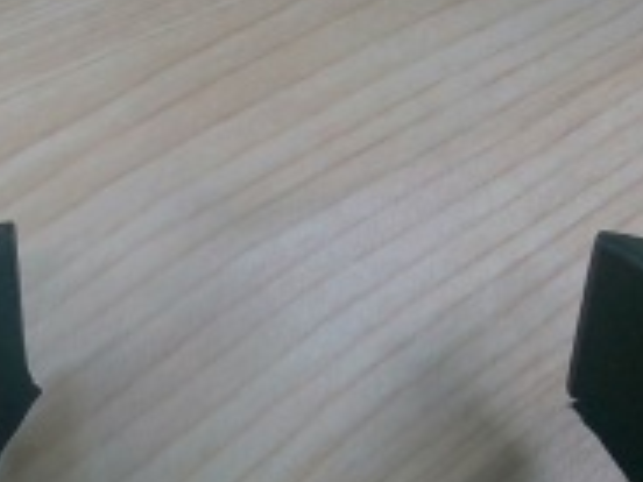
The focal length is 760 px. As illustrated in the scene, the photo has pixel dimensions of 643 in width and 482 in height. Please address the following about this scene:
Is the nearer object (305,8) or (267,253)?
(267,253)

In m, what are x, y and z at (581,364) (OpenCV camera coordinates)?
(0.031, 0.015, 0.095)

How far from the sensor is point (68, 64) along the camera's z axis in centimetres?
13.3

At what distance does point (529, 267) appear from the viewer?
12.6cm

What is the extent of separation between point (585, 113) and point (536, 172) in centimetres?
1.9

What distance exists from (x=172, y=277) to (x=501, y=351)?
51mm

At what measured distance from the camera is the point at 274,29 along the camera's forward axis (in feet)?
0.478

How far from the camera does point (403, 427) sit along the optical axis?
108 mm

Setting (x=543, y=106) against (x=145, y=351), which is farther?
(x=543, y=106)

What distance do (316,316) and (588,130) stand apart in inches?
2.54

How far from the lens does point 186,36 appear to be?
0.142 meters

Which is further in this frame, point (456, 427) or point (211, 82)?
point (211, 82)

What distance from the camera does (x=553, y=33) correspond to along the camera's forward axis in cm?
15.6

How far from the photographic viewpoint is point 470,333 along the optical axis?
0.386 ft

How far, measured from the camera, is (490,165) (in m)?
0.136

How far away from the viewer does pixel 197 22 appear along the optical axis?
5.66 inches

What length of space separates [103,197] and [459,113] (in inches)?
2.59

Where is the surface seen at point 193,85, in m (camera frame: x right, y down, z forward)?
(-0.023, -0.028, 0.135)

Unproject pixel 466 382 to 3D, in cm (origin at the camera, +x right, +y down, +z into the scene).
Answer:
(2.1, 2.1, 11.3)
